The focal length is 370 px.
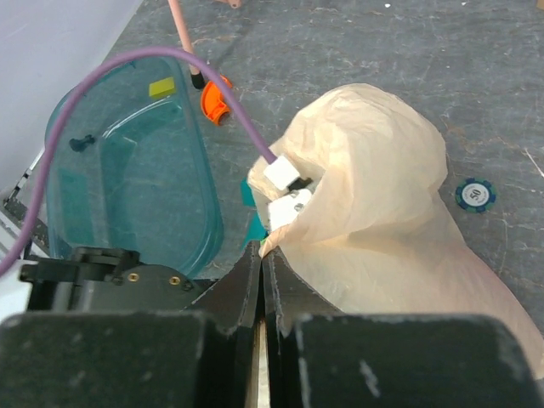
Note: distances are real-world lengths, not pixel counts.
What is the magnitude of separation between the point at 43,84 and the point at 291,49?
19.84 inches

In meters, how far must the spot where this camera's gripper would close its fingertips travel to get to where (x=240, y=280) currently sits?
0.050

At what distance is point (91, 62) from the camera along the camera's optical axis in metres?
0.768

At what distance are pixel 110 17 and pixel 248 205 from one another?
561 mm

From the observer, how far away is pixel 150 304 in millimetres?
208

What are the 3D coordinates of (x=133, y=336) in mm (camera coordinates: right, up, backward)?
(-12, -12, -33)

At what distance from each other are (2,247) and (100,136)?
0.879 ft

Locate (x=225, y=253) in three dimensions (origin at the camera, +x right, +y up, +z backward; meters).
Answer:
(-0.063, -0.067, -0.494)

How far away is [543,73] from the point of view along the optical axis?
42.6cm

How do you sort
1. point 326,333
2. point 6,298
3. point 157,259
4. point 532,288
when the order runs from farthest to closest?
point 157,259
point 532,288
point 6,298
point 326,333

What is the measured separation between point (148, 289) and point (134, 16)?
2.227ft

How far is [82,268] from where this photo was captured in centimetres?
24.5

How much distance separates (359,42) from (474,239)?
1.016ft

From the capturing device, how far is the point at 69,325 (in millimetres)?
33

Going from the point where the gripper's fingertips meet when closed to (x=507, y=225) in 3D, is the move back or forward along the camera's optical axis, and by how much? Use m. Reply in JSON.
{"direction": "forward", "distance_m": 0.243}

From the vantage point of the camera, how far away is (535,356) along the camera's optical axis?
33.9cm

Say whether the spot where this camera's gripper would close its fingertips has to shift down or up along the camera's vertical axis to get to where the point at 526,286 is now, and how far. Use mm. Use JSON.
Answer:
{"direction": "down", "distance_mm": 65}

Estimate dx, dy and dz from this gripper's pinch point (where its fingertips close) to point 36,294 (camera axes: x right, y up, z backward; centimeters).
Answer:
(-14.9, -4.1, -8.4)

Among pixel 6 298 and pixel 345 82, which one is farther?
pixel 345 82

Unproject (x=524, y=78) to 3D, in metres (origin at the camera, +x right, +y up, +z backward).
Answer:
(0.295, 0.147, -0.432)

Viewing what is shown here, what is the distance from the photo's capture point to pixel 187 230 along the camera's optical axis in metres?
0.526

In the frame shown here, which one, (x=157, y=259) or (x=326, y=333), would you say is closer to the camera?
(x=326, y=333)

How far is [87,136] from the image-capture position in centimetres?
63.9

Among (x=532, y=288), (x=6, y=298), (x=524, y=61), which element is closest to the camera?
(x=6, y=298)

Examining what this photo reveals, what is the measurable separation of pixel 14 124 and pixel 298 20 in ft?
1.878

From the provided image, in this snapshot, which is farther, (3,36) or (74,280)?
(3,36)

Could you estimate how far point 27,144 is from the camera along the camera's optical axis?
0.737 metres
